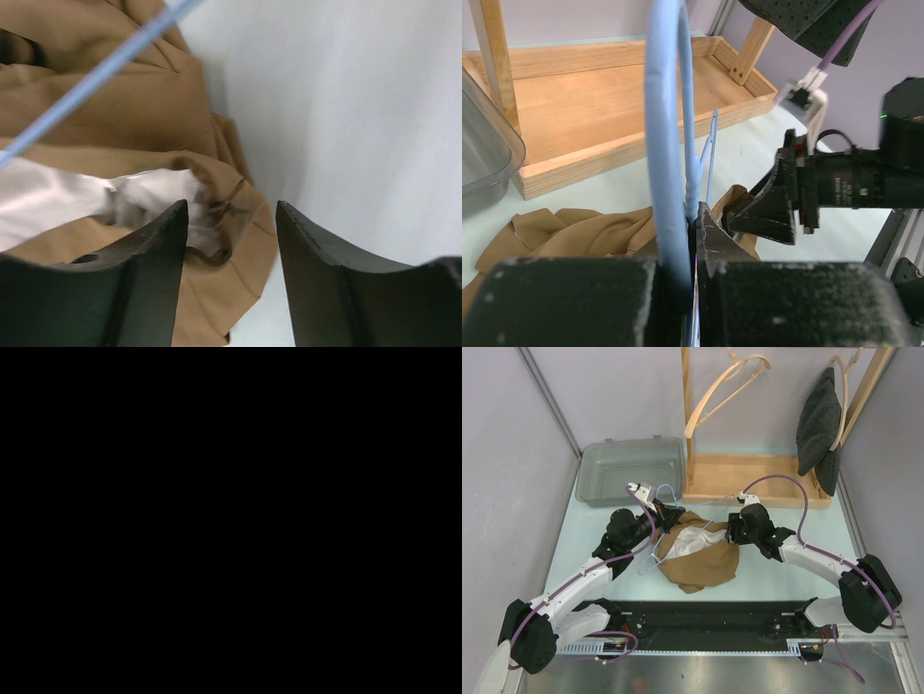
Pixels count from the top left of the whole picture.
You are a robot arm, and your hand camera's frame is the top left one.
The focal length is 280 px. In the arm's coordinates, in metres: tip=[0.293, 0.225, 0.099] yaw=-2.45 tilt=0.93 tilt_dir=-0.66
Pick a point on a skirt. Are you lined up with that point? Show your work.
Skirt: at (144, 116)
Where the gripper would land if lowered straight down: (246, 202)
Offset right in the picture ≈ -0.067 m
Offset up in the picture ≈ 0.057 m
Picture right, in the arm's axes = (cos(yaw), sin(yaw)) = (cos(-2.45), sin(-2.45)) = (-0.770, -0.638)
Picture up, in the arm's axes = (-sin(yaw), cos(yaw)) = (0.638, -0.770)
Move = offset right × picture right + offset up × picture up = -0.067 × (-0.770, -0.638) + 0.057 × (0.638, -0.770) = (0.088, -0.001) m
New position = tip + move = (0.293, 0.225) + (0.088, -0.001) = (0.381, 0.224) m
Distance to move = √(0.088² + (-0.001)²) = 0.088 m
Lined up (within 0.02 m)? 0.088 ≥ 0.02, so no
